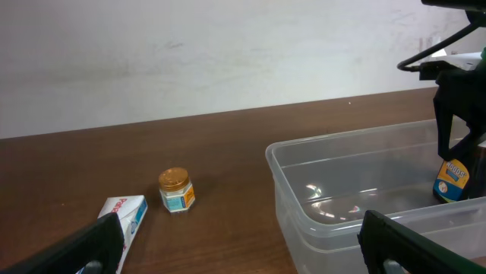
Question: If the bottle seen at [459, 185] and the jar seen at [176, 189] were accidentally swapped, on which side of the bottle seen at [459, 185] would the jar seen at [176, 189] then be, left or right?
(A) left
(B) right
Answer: B

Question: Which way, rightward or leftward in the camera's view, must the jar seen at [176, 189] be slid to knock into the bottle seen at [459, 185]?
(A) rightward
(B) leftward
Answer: A

